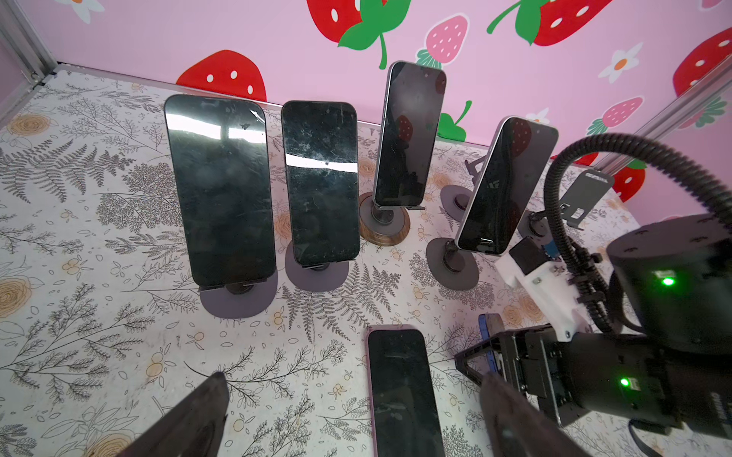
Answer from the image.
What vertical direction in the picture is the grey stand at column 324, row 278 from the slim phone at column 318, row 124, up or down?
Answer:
Down.
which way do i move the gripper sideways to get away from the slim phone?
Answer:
Right.
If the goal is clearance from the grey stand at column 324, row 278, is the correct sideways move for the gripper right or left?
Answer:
Right.
